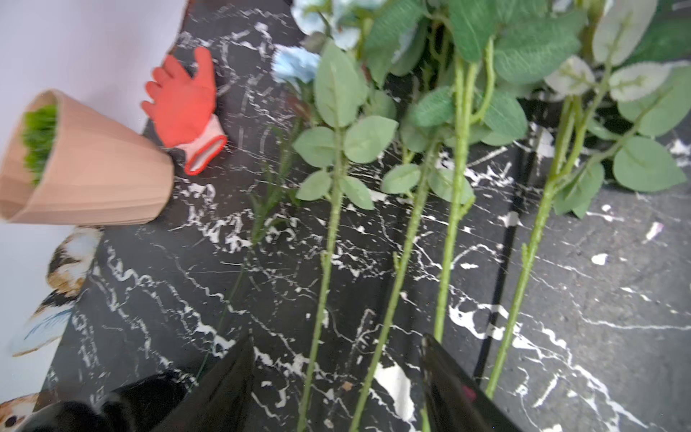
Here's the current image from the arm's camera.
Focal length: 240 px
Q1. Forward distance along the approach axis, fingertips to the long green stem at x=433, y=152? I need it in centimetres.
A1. about 10.3 centimeters

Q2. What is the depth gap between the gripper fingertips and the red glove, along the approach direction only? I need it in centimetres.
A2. about 27.9 centimeters

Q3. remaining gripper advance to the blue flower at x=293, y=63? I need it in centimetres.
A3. about 17.6 centimeters

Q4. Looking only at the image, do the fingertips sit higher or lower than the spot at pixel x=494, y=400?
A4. higher

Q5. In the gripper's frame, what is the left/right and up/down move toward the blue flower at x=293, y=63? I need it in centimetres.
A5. left 3.8 centimeters; up 10.0 centimeters

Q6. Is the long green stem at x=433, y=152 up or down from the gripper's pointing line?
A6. up

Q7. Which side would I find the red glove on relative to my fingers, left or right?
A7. left

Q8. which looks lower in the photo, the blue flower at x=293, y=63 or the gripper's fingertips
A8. the gripper's fingertips

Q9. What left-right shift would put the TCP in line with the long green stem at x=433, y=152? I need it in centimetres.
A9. right 6.5 centimeters

